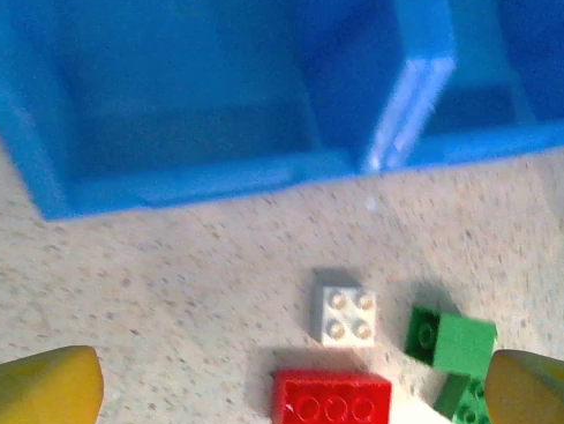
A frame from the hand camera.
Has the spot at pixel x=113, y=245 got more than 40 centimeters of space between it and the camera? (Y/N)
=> N.
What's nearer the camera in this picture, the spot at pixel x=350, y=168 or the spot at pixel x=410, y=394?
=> The spot at pixel x=350, y=168.
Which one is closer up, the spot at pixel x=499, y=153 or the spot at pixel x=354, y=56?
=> The spot at pixel x=354, y=56.
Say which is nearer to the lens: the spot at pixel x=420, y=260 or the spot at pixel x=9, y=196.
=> The spot at pixel x=9, y=196.
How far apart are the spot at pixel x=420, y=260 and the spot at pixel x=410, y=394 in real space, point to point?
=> 8.3 centimeters.
